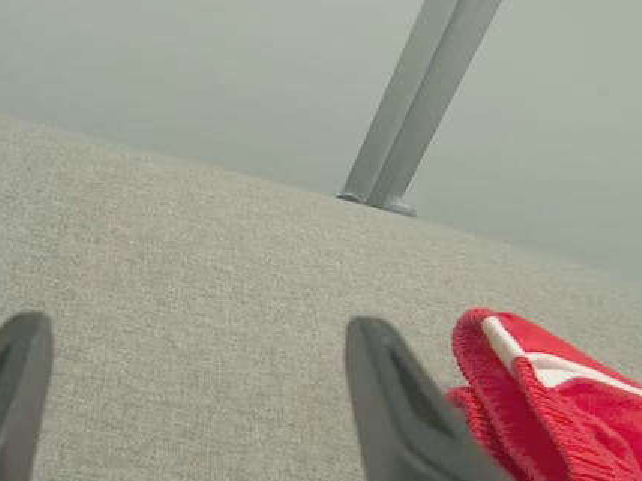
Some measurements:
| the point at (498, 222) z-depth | 86.6 cm |
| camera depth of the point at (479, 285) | 41.6 cm |
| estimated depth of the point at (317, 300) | 34.0 cm |
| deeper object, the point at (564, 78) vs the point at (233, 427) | the point at (564, 78) |
